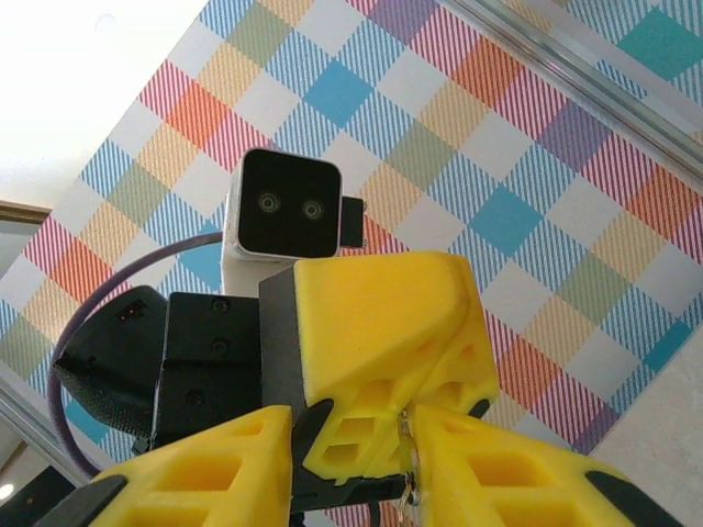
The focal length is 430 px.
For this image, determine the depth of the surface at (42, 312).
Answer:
approx. 29.7 inches
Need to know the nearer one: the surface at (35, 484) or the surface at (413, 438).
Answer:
the surface at (413, 438)
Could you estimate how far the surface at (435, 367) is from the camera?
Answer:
approx. 3.6 inches
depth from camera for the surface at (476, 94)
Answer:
approx. 27.5 inches
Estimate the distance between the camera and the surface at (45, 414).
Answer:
approx. 29.6 inches
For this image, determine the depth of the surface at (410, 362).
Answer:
approx. 3.4 inches
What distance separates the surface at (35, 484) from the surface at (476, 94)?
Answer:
approx. 42.5 inches
